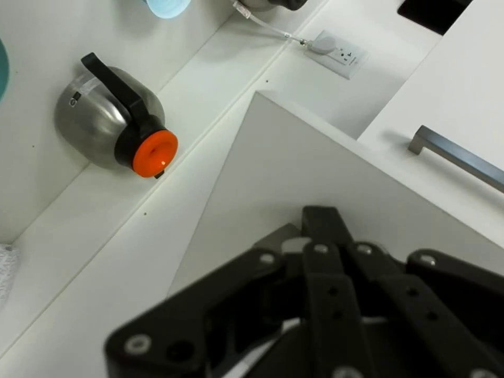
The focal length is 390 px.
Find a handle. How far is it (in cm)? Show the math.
Pixel: (118, 88)
Opposite edges: (89, 54), (144, 120)
Size in the image = √((144 − 89)² + (120 − 54)²) = 86 px
Real size ≈ 13.0 cm
Distance = focal length × real size ÷ size in the image = 390 × 13.0 ÷ 86 = 59.0 cm
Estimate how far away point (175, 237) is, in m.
0.727
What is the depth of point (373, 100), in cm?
77.4
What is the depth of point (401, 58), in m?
0.802
